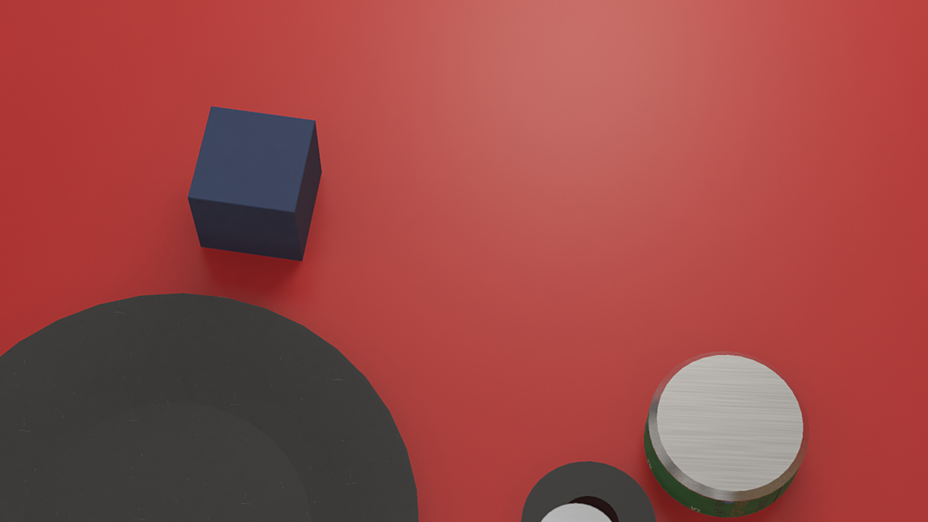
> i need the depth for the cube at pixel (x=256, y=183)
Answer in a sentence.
The image puts the cube at pixel (x=256, y=183) at a depth of 973 millimeters.
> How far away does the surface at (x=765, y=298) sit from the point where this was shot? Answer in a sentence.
In this image, the depth of the surface at (x=765, y=298) is roughly 1011 millimeters.
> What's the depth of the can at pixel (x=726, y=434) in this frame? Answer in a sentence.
Relative to the camera, the can at pixel (x=726, y=434) sits at a depth of 936 millimeters.
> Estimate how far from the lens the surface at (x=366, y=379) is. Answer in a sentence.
In camera coordinates, the surface at (x=366, y=379) has a depth of 960 millimeters.
